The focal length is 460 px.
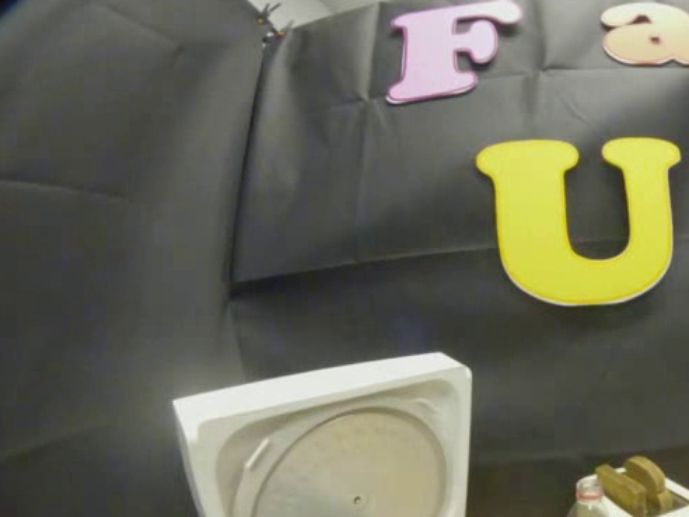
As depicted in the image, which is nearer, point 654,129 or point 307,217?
point 654,129

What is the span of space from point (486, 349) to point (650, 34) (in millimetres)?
830

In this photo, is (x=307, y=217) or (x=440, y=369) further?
(x=307, y=217)

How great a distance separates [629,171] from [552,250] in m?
0.219

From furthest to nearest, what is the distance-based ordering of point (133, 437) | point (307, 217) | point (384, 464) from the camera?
1. point (307, 217)
2. point (133, 437)
3. point (384, 464)

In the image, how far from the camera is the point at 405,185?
833mm

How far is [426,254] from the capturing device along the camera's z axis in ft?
2.593

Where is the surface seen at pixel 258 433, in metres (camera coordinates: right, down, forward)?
(-0.060, 0.116, 0.256)

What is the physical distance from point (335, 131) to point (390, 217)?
0.269 meters

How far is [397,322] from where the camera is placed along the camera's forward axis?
31.20 inches

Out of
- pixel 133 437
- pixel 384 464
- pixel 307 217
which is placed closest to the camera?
pixel 384 464

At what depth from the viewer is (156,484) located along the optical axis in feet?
2.068

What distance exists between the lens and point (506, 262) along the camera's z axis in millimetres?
728

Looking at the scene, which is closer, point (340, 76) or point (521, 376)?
point (521, 376)

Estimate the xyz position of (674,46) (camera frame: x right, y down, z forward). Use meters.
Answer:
(0.587, -0.561, 0.653)

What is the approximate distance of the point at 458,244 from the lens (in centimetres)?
76.9

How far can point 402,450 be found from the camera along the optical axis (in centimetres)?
33.6

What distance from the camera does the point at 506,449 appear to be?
677 millimetres

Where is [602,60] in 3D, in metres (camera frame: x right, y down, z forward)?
(0.447, -0.486, 0.714)

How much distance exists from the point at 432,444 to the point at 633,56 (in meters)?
0.884

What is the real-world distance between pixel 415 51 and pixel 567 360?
2.629 feet

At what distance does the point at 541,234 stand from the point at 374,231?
304 millimetres

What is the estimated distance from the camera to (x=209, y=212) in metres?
0.885
